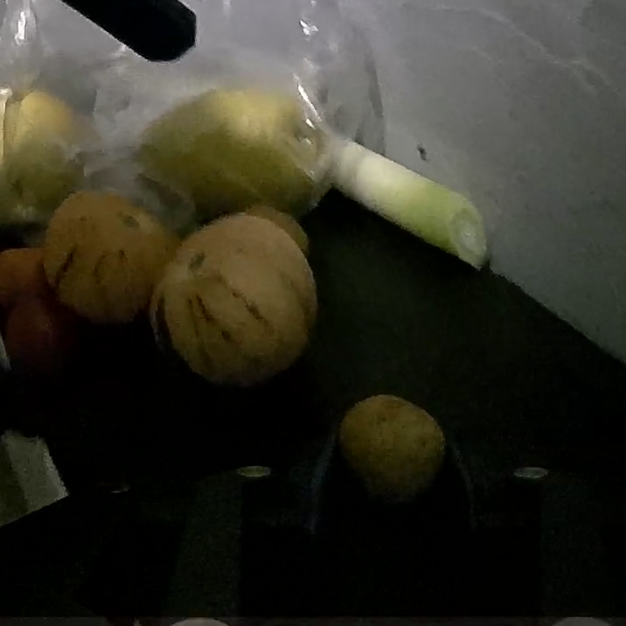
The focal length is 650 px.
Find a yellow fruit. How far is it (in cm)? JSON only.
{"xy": [236, 296], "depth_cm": 16.0}
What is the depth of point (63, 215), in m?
0.19
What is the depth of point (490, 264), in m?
0.24
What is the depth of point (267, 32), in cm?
21.7
